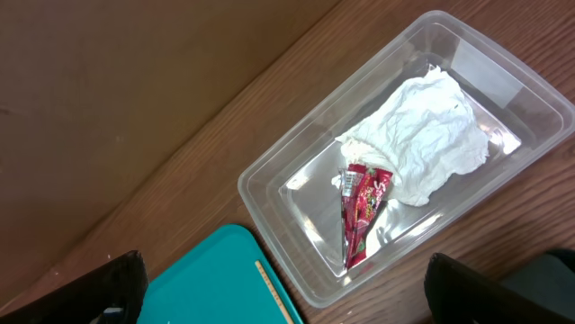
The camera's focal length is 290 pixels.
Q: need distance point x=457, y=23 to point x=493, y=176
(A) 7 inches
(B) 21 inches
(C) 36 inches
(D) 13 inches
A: A
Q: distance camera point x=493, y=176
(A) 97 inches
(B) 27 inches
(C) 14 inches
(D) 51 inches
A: C
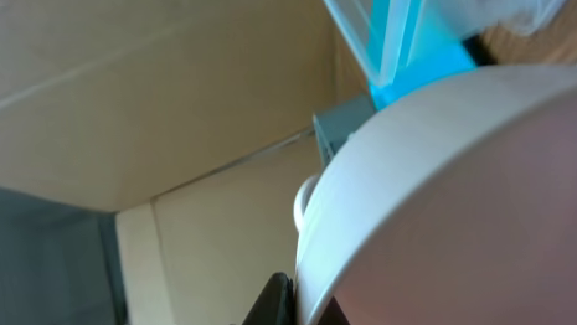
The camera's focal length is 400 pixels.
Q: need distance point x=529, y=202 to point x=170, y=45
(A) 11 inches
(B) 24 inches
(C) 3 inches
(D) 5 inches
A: B
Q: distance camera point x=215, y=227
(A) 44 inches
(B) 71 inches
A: A
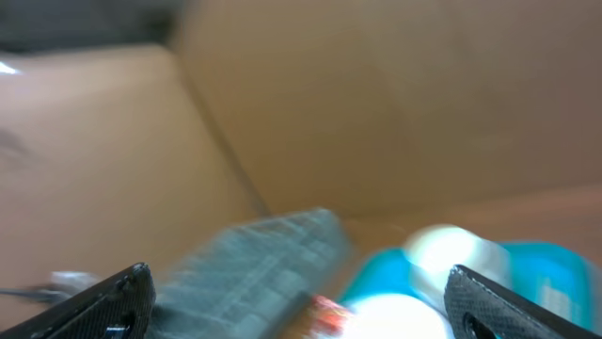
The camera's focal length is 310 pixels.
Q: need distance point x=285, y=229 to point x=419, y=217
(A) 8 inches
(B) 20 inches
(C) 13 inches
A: C
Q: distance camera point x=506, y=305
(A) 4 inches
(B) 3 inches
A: B
